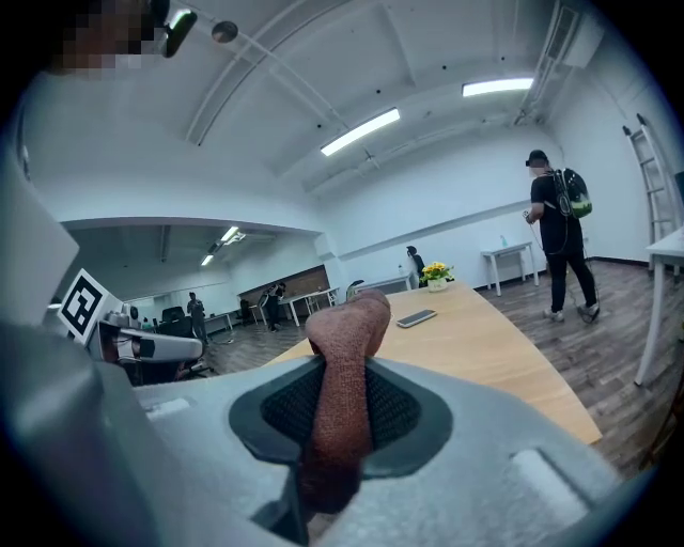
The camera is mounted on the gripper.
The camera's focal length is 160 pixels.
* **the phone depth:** 0.57 m
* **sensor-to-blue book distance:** can't see any blue book
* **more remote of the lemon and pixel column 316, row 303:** no lemon in view
